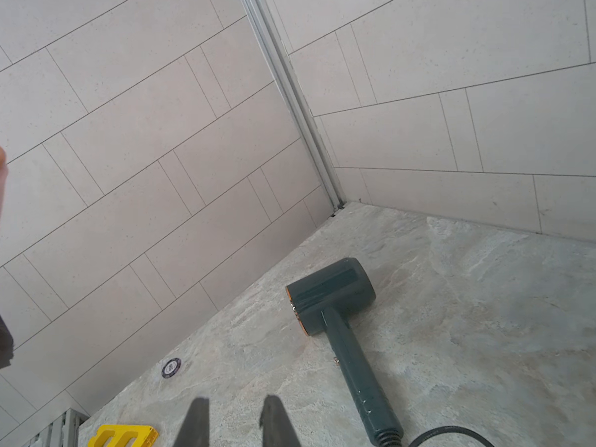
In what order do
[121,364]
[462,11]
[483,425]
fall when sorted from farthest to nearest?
1. [121,364]
2. [462,11]
3. [483,425]

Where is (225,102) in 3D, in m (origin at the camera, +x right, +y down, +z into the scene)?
(-0.158, -0.239, 0.691)

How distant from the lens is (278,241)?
0.818m

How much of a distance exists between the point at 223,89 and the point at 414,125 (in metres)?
0.374

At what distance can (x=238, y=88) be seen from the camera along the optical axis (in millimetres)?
701

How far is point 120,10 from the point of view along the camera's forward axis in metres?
0.558

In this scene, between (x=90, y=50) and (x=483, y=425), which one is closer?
(x=483, y=425)

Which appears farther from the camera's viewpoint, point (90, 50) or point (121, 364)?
point (121, 364)

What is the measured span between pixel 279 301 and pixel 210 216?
0.236 meters

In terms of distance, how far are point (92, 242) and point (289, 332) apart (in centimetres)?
41.1

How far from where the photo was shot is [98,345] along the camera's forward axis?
24.86 inches

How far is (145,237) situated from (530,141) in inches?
25.10

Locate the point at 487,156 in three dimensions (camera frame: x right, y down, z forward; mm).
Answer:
(258, -89, 531)

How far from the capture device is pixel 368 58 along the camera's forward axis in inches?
22.61

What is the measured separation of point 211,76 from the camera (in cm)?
66.6

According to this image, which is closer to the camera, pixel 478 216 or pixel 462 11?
pixel 462 11

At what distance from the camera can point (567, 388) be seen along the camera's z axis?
354 mm

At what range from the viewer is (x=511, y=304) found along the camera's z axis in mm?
444

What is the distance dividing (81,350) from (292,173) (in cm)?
58.3

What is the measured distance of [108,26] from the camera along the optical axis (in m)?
0.552

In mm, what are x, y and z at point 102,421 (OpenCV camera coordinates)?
(-356, 338, 553)

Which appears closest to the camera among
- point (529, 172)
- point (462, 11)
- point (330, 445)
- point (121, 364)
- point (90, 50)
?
point (330, 445)

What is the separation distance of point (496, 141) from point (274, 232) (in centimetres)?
45.8
